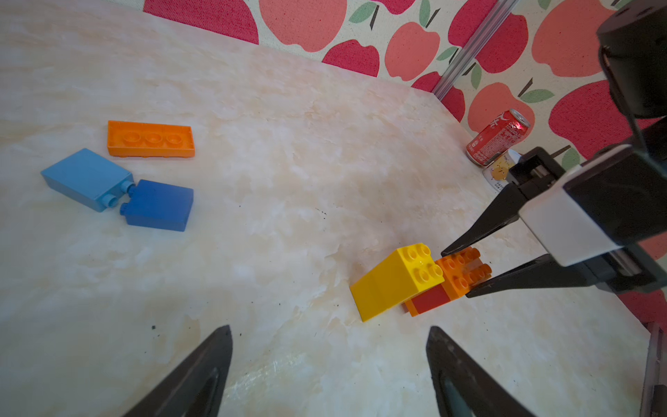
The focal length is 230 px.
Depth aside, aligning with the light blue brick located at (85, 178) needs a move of 18 cm to the left and 3 cm up.
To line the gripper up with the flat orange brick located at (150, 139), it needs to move 16 cm to the left.
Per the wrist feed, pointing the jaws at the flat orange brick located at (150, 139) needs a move up.
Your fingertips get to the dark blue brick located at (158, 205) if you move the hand 13 cm to the left, 0 cm up and 10 cm forward.
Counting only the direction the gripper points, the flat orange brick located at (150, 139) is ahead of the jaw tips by 16 cm.
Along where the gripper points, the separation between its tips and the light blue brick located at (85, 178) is 10 cm.
